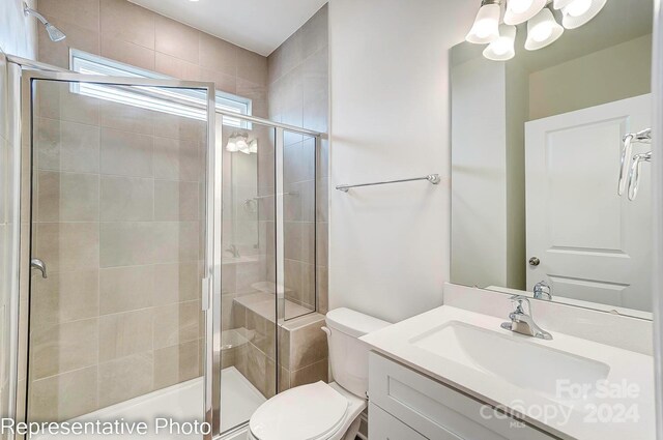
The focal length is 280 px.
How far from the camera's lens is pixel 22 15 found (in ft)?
4.19

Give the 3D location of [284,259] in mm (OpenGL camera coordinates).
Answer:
(-314, -262, -1892)

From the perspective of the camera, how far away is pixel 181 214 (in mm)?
1664

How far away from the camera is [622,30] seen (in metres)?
0.87

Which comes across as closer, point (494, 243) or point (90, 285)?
point (494, 243)

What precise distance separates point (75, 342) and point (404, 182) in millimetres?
1978

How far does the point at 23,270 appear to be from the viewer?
1.29m

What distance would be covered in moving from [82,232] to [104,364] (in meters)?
0.77

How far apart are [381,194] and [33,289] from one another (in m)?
1.78

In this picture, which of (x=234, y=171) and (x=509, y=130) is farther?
(x=234, y=171)

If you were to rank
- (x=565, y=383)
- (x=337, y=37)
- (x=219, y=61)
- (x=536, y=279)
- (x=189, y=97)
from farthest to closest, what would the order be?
(x=219, y=61)
(x=337, y=37)
(x=189, y=97)
(x=536, y=279)
(x=565, y=383)

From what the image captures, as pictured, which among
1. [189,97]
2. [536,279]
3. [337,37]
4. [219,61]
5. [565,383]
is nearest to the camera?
[565,383]

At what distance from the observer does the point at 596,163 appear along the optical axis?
0.91 meters

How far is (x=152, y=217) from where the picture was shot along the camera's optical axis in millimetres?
1670

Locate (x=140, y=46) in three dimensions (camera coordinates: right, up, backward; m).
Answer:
(-1.26, 1.15, -1.87)

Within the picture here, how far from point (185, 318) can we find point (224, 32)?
205 cm

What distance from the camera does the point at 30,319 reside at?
135 centimetres

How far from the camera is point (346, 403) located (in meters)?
1.31

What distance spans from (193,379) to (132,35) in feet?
7.14

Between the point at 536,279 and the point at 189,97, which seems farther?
the point at 189,97

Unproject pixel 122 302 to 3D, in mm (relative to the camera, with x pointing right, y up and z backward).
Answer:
(-1242, -493, -1691)

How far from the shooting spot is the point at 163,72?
1.96 m

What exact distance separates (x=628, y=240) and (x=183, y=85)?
6.01 feet
